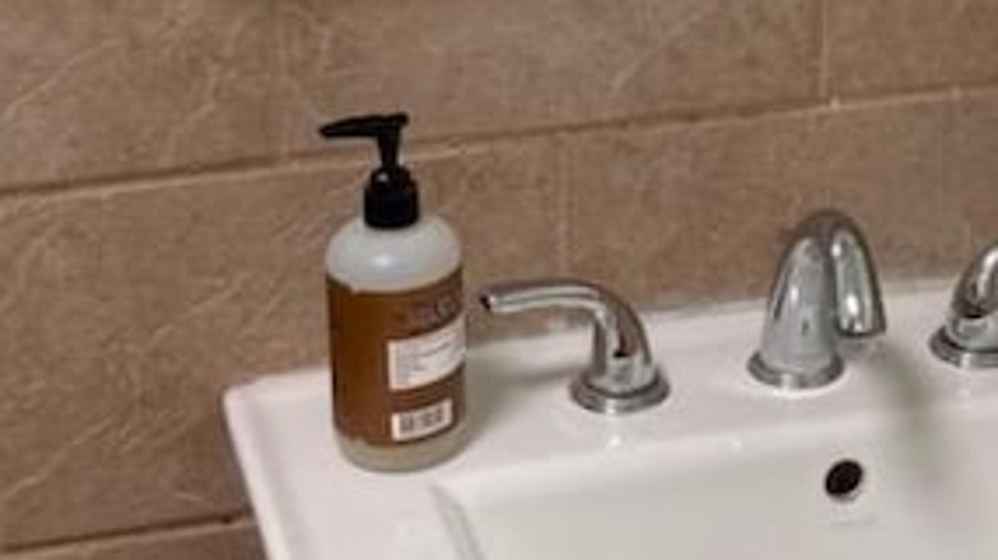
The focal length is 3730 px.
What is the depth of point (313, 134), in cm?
168.6
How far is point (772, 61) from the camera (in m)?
1.767
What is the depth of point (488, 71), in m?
1.714
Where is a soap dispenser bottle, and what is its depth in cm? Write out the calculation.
Pixel: (393, 316)
Edges: (379, 117), (404, 467)
Span in the image = √((404 - 379)² + (467 - 117)²) = 351 px
Actual span ≈ 15.3 cm
Distance from the camera = focal length · actual span / span in the image = 3730 · 15.3 / 351 = 162.6 cm
